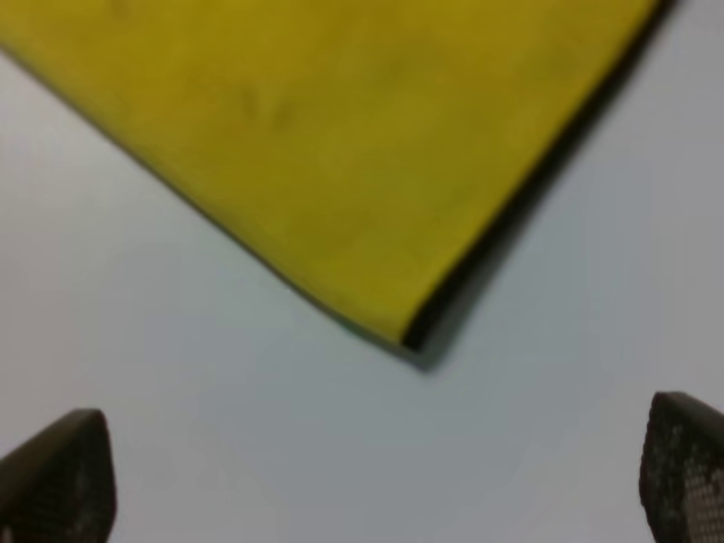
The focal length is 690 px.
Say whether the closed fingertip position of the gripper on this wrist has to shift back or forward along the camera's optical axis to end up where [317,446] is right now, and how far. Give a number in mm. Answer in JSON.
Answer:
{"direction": "forward", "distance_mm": 166}

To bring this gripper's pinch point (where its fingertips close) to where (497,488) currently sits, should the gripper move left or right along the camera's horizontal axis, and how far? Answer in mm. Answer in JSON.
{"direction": "right", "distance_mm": 53}

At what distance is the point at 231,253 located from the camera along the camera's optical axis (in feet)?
0.965

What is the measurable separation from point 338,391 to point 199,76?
149mm

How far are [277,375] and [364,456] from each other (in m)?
0.050

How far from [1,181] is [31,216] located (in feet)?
0.064

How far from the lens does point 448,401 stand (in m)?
0.293

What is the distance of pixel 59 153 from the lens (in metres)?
0.294

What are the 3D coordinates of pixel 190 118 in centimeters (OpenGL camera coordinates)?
(-7.4, 6.6, -29.7)

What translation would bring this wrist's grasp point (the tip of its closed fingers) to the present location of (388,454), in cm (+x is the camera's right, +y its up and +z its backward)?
(0.8, -4.6, -16.8)

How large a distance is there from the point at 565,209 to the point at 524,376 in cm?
7.6

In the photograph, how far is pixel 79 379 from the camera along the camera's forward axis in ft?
0.922

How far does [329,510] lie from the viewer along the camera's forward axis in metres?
0.283

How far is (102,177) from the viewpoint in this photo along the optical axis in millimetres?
294

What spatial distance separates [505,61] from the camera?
312 mm

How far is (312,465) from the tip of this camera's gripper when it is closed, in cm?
17.4

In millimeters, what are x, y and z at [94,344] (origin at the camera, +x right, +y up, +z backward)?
(-110, -30, -284)

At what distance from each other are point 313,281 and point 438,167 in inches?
2.91

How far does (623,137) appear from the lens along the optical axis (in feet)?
1.037

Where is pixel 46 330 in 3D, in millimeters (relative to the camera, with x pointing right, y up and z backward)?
(-129, -24, -283)

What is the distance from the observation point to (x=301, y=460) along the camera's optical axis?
28.5 cm

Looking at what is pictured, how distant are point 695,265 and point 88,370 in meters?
0.265
